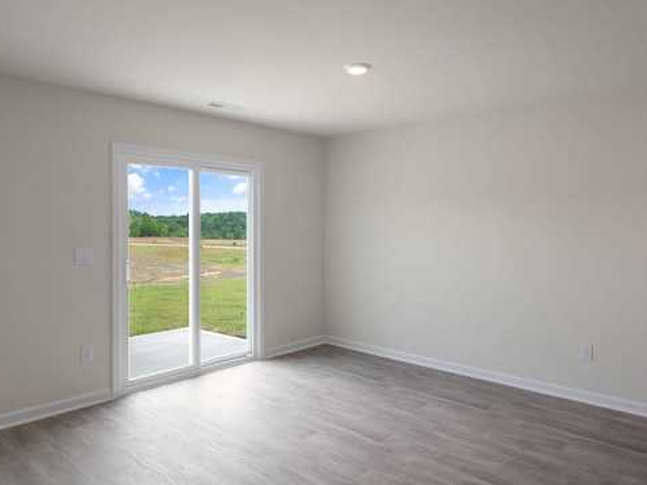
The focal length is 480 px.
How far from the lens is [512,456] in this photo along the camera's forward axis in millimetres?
3011

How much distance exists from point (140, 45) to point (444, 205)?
3.13 m

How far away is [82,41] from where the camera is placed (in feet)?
8.79

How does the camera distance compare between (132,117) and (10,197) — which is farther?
(132,117)

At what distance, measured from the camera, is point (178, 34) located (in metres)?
2.61

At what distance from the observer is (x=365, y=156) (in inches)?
211

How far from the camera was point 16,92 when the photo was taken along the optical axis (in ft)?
10.9

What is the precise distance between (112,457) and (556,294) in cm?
358

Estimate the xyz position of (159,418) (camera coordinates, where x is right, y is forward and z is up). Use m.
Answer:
(-1.21, 3.49, -1.30)

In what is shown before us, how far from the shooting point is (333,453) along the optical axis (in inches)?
119

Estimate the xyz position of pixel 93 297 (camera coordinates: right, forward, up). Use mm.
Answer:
(-1842, 3780, -437)

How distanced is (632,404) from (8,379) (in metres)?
4.61

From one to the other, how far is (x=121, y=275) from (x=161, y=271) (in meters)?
0.41

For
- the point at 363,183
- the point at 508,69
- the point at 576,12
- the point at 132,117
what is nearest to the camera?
the point at 576,12

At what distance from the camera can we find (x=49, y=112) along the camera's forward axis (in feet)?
11.5

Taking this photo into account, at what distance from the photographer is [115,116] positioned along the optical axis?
12.7 ft

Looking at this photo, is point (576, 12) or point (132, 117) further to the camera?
point (132, 117)

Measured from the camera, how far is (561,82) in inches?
141

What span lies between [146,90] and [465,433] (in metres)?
3.46

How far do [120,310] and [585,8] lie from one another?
3.77 m

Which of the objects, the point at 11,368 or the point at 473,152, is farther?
the point at 473,152

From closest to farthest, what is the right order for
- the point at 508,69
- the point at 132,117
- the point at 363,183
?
the point at 508,69 < the point at 132,117 < the point at 363,183

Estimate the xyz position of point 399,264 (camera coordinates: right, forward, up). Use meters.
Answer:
(0.81, 5.13, -0.24)
